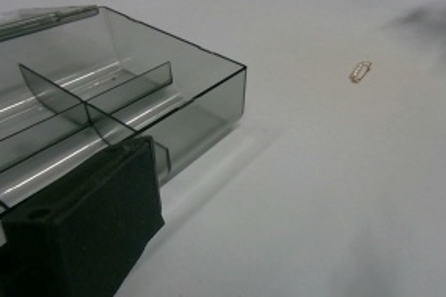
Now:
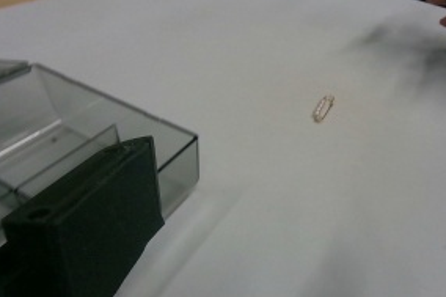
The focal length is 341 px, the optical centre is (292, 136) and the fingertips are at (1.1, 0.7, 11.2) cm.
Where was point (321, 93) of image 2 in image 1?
[359, 59]
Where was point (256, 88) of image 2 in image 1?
[297, 51]
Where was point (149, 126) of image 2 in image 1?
[202, 58]
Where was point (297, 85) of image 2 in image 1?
[336, 51]
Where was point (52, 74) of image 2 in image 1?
[118, 15]
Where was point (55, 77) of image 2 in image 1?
[121, 17]
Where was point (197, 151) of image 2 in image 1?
[244, 80]
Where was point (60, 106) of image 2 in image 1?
[121, 48]
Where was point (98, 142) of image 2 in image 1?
[147, 78]
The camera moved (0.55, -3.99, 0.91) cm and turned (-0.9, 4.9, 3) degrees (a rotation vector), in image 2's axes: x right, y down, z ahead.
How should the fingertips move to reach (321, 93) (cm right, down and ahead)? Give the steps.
In image 1: (359, 59)
Lens distortion: small
Without the rotation = (359, 59) rotated by (0.9, -4.9, -3) degrees = (325, 52)
Parallax in y = 52 - 93 = -41 px
Pixels from centre = 52 - 136 = -84 px
Depth = (focal length * move down - pixels from centre * move ahead) / parallax = (341 * (-3.99) - (-84) * 0.91) / (-41) = (-1360.59 - (-76.44)) / (-41) = -1284.15 / (-41) = 31.3 cm
Right of the camera = (x - centre x) * depth / focal length = (321 - 292) * 31.3 / 341 = 2.7 cm
Down from the camera = (y - centre y) * depth / focal length = (93 - 136) * 31.3 / 341 = -3.9 cm
From the fingertips = (right, down, depth) - fingertips = (2.7, -3.9, 31.3) - (1.1, 0.7, 11.2) = (1.6, -4.6, 20.1) cm
If I closed now, would that point be between the fingertips? no
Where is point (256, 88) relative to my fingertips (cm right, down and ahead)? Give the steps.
In image 1: (297, 51)
Lens distortion: small
Without the rotation = (297, 51) rotated by (0.9, -4.9, -3) degrees = (263, 46)
Parallax in y = 46 - 88 = -42 px
Pixels from centre = 46 - 136 = -90 px
Depth = (focal length * move down - pixels from centre * move ahead) / parallax = (341 * (-3.99) - (-90) * 0.91) / (-42) = (-1360.59 - (-81.9)) / (-42) = -1278.69 / (-42) = 30.4 cm
Right of the camera = (x - centre x) * depth / focal length = (256 - 292) * 30.4 / 341 = -3.2 cm
Down from the camera = (y - centre y) * depth / focal length = (88 - 136) * 30.4 / 341 = -4.3 cm
From the fingertips = (right, down, depth) - fingertips = (-3.2, -4.3, 30.4) - (1.1, 0.7, 11.2) = (-4.3, -5.0, 19.2) cm
If I closed now, would that point be between the fingertips? no
